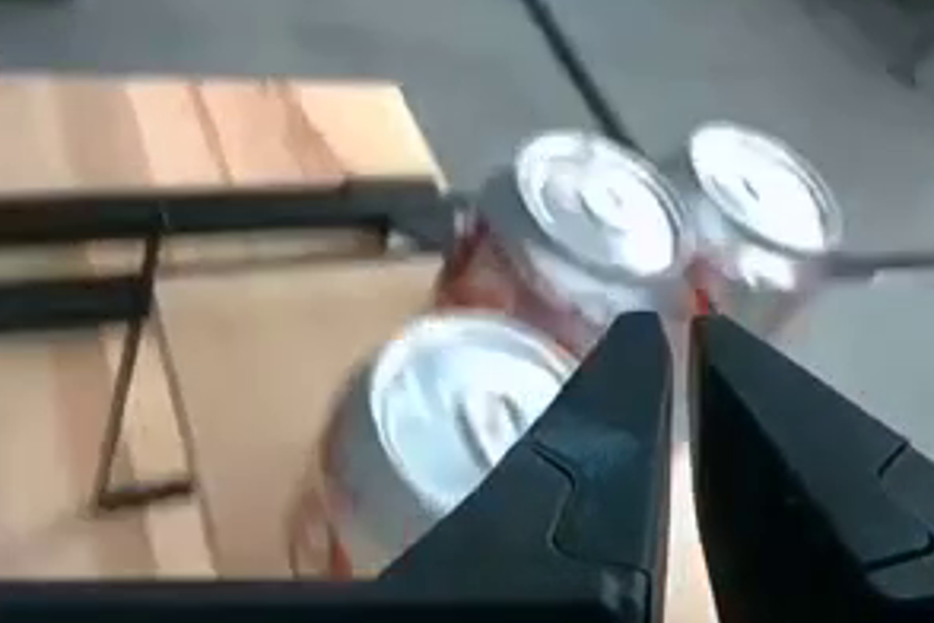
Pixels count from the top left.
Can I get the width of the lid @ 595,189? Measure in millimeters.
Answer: 53 mm
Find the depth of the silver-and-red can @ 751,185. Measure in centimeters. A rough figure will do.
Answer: 33 cm
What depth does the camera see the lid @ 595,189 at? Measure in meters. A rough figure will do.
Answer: 0.29 m
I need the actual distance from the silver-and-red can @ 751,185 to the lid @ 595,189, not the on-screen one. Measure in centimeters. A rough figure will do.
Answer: 6 cm
